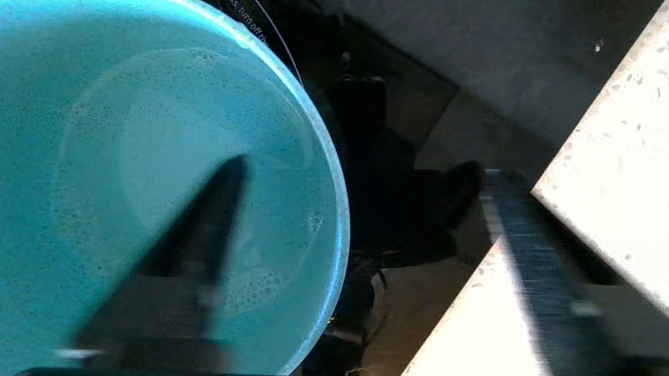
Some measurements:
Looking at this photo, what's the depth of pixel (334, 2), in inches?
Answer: 5.2 inches
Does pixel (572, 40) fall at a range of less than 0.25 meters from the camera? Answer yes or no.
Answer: yes
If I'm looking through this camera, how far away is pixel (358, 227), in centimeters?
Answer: 14.6 centimeters
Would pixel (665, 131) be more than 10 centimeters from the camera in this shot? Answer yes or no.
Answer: yes
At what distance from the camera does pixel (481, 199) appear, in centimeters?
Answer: 14.7 centimeters
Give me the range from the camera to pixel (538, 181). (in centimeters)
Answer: 14.7 centimeters
